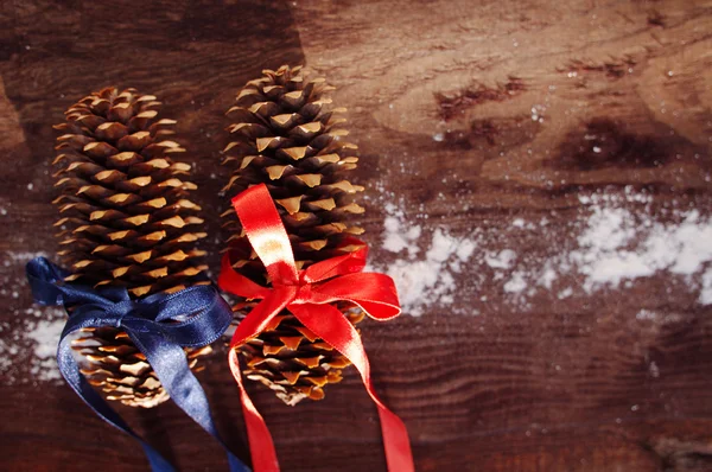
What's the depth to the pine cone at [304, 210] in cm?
about 33.1 cm

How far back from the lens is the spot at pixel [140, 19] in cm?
about 37.3 cm

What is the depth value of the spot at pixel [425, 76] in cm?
about 37.5 cm

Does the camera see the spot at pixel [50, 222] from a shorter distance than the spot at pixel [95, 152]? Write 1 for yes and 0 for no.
0

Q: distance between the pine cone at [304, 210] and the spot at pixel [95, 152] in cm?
about 7.9 cm

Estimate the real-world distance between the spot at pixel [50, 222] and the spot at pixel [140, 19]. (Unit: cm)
about 9.3 cm

